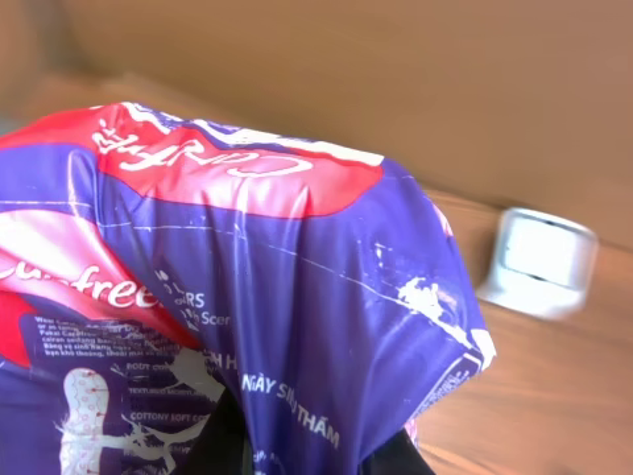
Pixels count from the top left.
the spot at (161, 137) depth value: 9.0 centimeters
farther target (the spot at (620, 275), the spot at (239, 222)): The spot at (620, 275)
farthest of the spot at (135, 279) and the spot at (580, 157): The spot at (580, 157)
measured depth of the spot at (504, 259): 61.3 centimeters
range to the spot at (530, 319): 63.0 centimeters
